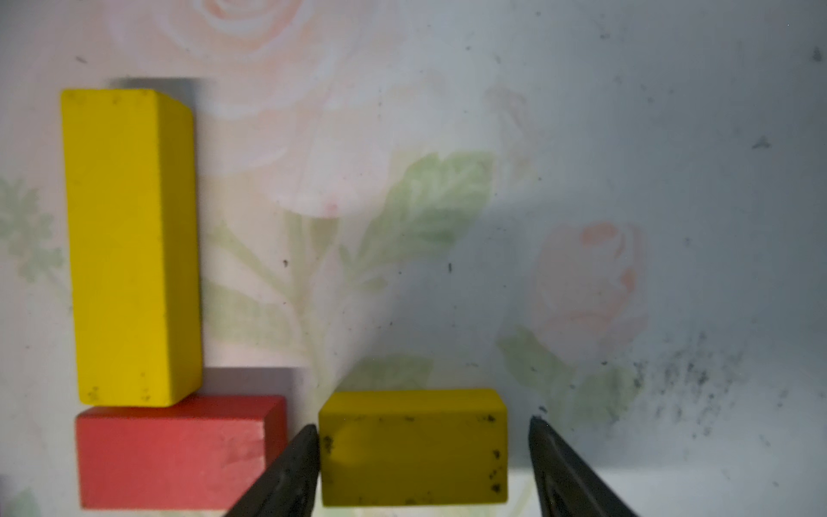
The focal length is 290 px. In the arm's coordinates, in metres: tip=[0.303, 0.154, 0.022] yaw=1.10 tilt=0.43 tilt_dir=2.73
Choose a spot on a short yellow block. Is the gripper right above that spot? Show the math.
Short yellow block: at (414, 448)
Going straight down, the gripper lands at: (416, 430)
Gap right in the image ≈ 0.000 m
Gap up in the image ≈ -0.001 m
Image right, in the arm's axes = (cos(yaw), sin(yaw)) = (cos(1.10), sin(1.10)) = (0.454, 0.891)
Image up, in the arm's axes = (-sin(yaw), cos(yaw)) = (-0.891, 0.454)
Move = gap right × image right + gap up × image up = 0.000 × (0.454, 0.891) + (-0.001) × (-0.891, 0.454) = (0.001, 0.000) m
Goal = tip + move = (0.303, 0.154) + (0.001, 0.000) = (0.304, 0.154) m
Length of the move = √(0.001² + 0.000²) = 0.001 m
Lined up (within 0.02 m)? 0.001 < 0.02, so yes
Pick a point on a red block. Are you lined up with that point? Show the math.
Red block: at (175, 452)
Going straight down, the gripper lands at: (416, 430)
Gap right in the image ≈ -0.077 m
Gap up in the image ≈ -0.005 m
Image right, in the arm's axes = (cos(yaw), sin(yaw)) = (cos(1.10), sin(1.10)) = (0.454, 0.891)
Image up, in the arm's axes = (-sin(yaw), cos(yaw)) = (-0.891, 0.454)
Move = gap right × image right + gap up × image up = -0.077 × (0.454, 0.891) + (-0.005) × (-0.891, 0.454) = (-0.031, -0.071) m
Goal = tip + move = (0.303, 0.154) + (-0.031, -0.071) = (0.272, 0.083) m
Length of the move = √((-0.031)² + (-0.071)²) = 0.077 m
Lined up (within 0.02 m)? 0.077 ≥ 0.02, so no
